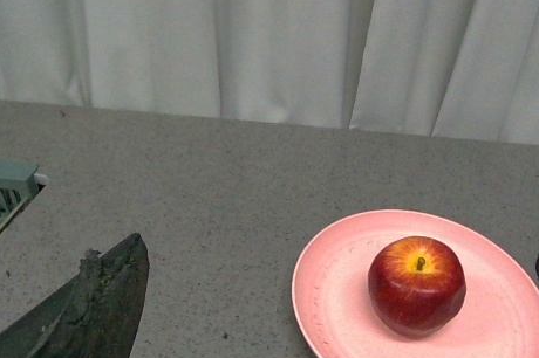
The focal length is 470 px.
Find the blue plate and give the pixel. Not in the image.
Give the pixel coordinates of an apple. (415, 283)
